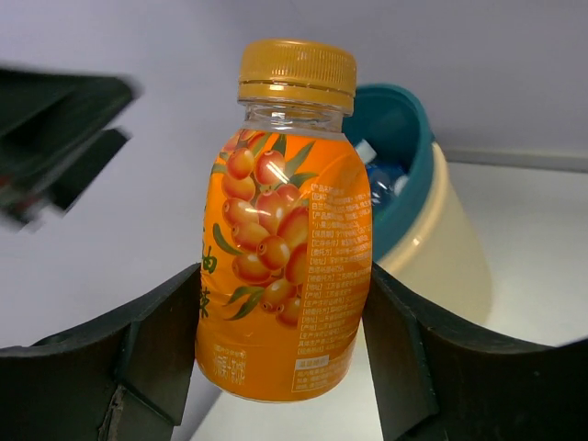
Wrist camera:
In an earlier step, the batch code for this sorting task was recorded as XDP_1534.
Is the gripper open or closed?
Closed around an object.
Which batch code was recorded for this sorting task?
XDP_1534
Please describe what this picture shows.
An orange bottle with berries pictured on its label is between the black fingers of a gripper, with a round, pale bin with a teal interior behind it and a blurred dark object at the left.
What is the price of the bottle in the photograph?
The price of the bottle cannot be determined from this photograph.
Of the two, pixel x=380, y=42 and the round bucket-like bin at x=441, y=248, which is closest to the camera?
the round bucket-like bin at x=441, y=248
